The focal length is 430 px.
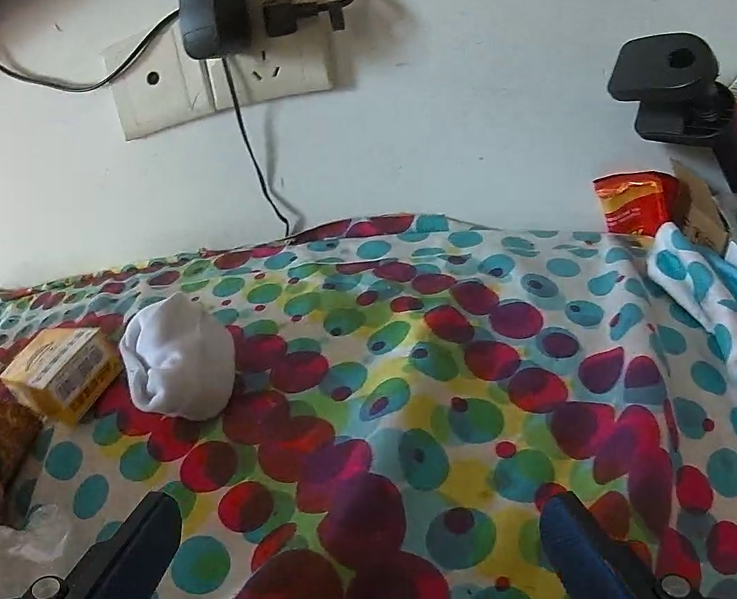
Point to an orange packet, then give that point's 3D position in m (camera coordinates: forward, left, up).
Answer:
(633, 198), at (0.279, -0.202, 0.086)

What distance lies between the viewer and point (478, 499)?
0.140 metres

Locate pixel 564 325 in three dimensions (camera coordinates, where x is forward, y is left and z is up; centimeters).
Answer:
(21.5, -10.6, -1.1)

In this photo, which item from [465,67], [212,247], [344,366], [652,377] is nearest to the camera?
[652,377]

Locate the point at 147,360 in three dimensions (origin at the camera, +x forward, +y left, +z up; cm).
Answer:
(18.0, 10.3, -2.5)

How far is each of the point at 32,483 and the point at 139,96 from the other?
10.93 inches

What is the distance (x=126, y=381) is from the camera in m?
0.221

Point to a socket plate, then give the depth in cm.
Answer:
[223, 81], 26.5 cm

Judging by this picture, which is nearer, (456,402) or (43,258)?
(456,402)

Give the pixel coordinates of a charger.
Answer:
(214, 4)

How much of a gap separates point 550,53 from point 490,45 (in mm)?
43

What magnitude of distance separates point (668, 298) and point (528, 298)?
0.315ft

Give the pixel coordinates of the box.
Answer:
(63, 373)

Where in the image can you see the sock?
(178, 361)

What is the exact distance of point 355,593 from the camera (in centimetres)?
11.1

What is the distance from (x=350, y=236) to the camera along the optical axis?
32.9 centimetres

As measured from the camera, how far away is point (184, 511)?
0.486ft

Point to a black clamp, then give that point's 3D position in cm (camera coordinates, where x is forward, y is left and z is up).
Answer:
[674, 87], at (17.6, -17.2, 13.1)

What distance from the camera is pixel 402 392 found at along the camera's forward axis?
0.172 m

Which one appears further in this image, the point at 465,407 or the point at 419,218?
the point at 419,218

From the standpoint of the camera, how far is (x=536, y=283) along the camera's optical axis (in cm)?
25.1

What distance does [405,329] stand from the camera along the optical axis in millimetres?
215

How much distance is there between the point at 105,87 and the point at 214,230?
0.162 metres
